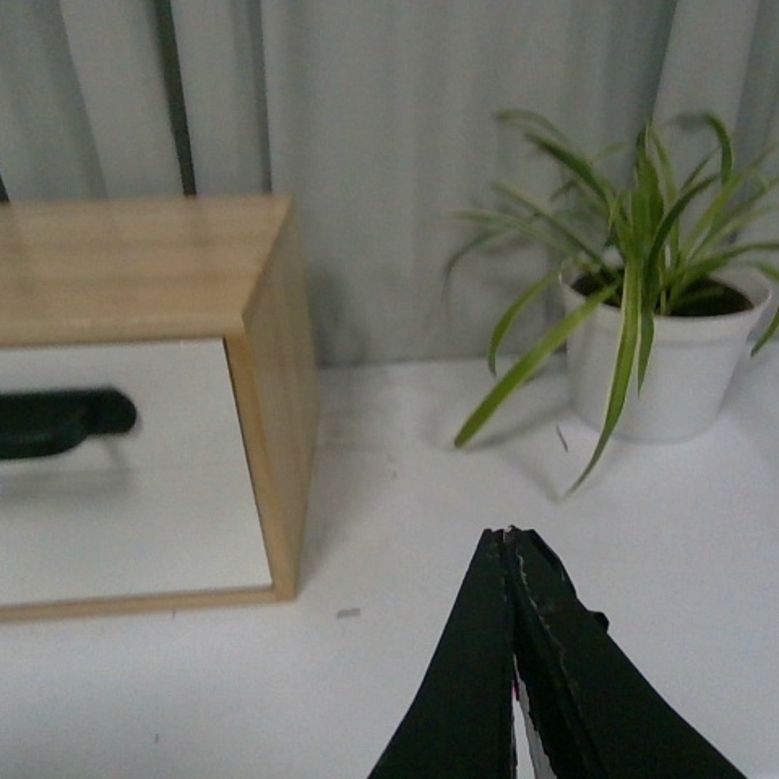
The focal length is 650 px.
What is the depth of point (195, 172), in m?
0.58
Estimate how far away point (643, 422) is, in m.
0.58
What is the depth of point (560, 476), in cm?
55.7
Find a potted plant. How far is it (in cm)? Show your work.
Position in the image: (656, 275)
Edge pixels: (679, 118), (681, 438)
Size in pixels = √((681 - 679)² + (438 - 118)²) = 320 px
Physical size ≈ 29.4 cm
Depth = focal length × physical size / size in pixels = 650 × 29.4 / 320 = 59.7 cm
